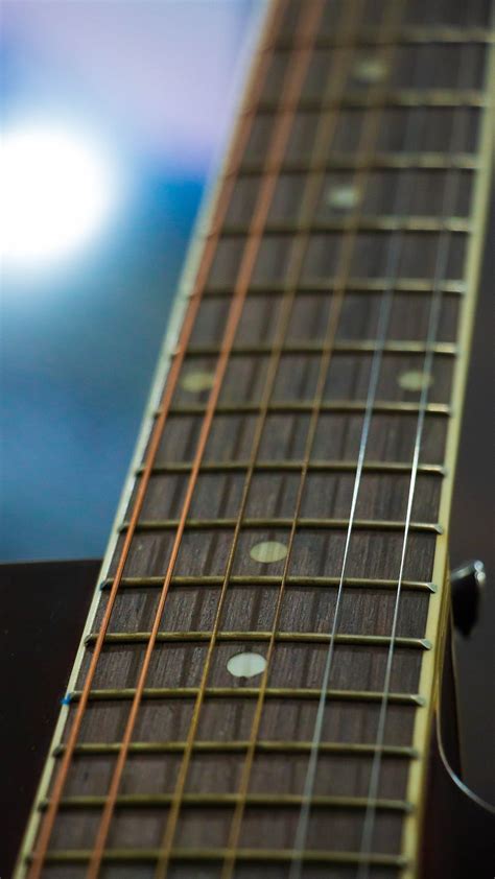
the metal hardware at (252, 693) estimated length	0.054 m.
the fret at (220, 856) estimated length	0.054 m.
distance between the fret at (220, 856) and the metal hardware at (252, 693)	0.033 m.
